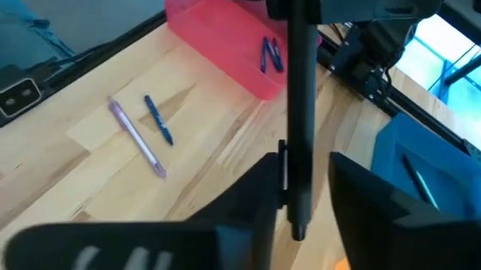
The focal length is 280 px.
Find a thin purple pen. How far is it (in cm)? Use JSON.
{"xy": [115, 109], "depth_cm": 39.5}
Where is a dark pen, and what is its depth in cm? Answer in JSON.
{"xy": [150, 103], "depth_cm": 41.9}
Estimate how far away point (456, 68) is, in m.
2.792
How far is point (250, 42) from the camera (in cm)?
57.3
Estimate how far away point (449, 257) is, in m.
0.042
